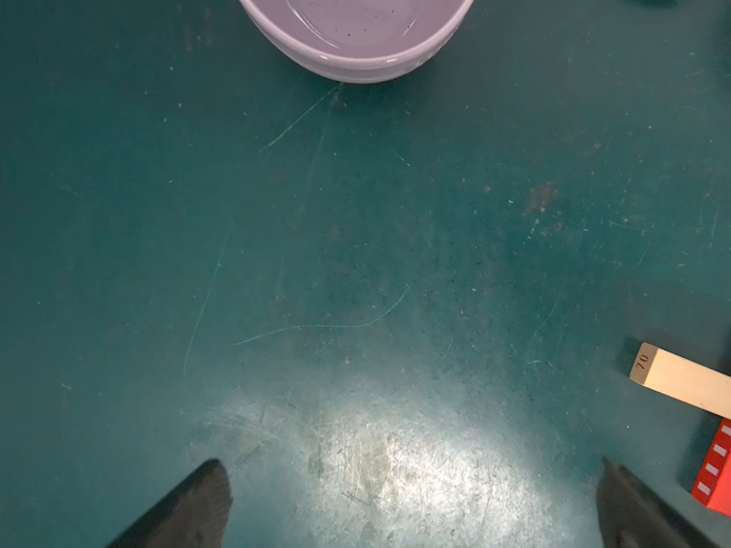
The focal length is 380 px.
Prompt: distance from camera to the surface at x=9, y=56? Answer in cm. Number only.
Response: 22.2

Prompt: What's the distance from my viewpoint to the surface at x=442, y=107? Answer in cm. Number only.
Response: 21.7

Prompt: Please report the distance between the lens and the surface at x=648, y=154. Answer in cm. Number only.
Response: 21.5

Prompt: How far from the camera would you say the surface at x=174, y=119 is? Answer in cm. Number only.
Response: 22.2

